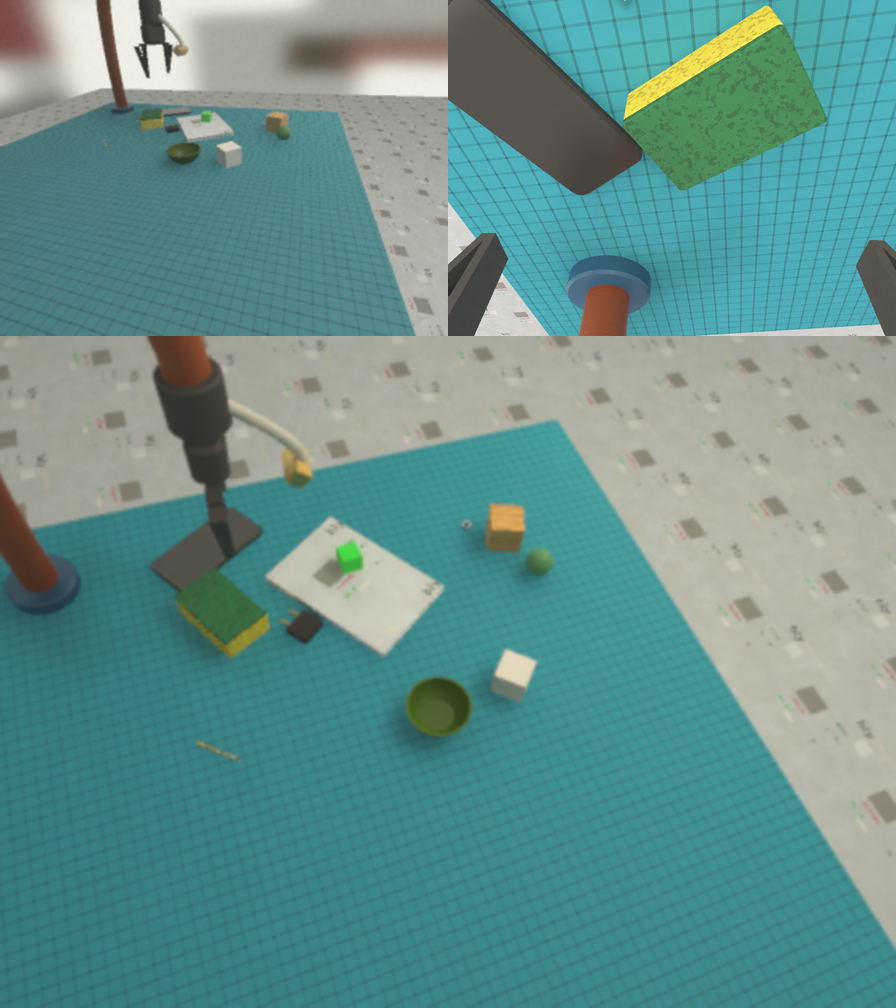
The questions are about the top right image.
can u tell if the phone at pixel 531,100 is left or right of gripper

left

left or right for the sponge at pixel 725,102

right

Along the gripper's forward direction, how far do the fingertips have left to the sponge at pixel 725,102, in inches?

4.7in

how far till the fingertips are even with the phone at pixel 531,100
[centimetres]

14.6cm

